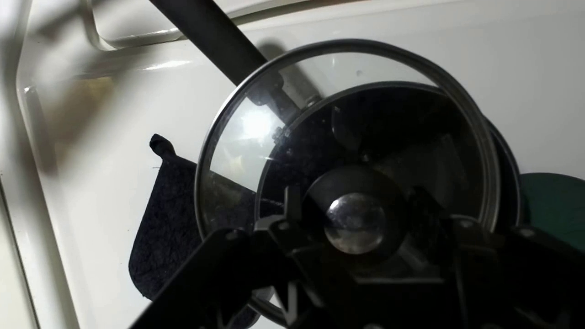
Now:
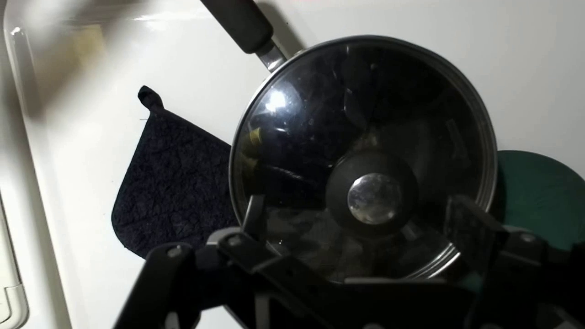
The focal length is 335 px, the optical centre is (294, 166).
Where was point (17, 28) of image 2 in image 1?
[29, 86]
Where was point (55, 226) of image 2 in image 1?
[74, 278]
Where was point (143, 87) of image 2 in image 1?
[154, 135]
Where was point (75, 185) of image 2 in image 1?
[91, 237]
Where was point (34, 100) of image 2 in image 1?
[48, 156]
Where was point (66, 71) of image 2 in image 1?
[77, 125]
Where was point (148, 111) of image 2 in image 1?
[160, 159]
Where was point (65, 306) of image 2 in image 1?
out of view
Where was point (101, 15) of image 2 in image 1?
[111, 67]
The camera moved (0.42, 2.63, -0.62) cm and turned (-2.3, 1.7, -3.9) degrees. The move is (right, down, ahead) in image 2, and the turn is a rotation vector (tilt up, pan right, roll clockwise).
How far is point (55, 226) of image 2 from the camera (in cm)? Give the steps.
Match in image 1: (74, 278)
Lens distortion: small
With the camera's turn undone = (74, 278) rotated by (2.3, -1.7, 3.9) degrees = (55, 250)
Parallax in y = 250 - 226 = 24 px
Pixels from centre = 250 - 166 = 84 px
Depth = (focal length × move down - pixels from centre × move ahead) / parallax = (335 × 2.63 - 84 × (-0.62)) / 24 = (881.05 - (-52.08)) / 24 = 933.13 / 24 = 38.9 cm
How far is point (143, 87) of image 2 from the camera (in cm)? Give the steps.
Match in image 1: (154, 135)
Lens distortion: small
With the camera's turn undone = (154, 135) rotated by (2.3, -1.7, 3.9) degrees = (144, 111)
Parallax in y = 111 - 87 = 24 px
Pixels from centre = 111 - 166 = -55 px
Depth = (focal length × move down - pixels from centre × move ahead) / parallax = (335 × 2.63 - (-55) × (-0.62)) / 24 = (881.05 - 34.1) / 24 = 846.95 / 24 = 35.3 cm
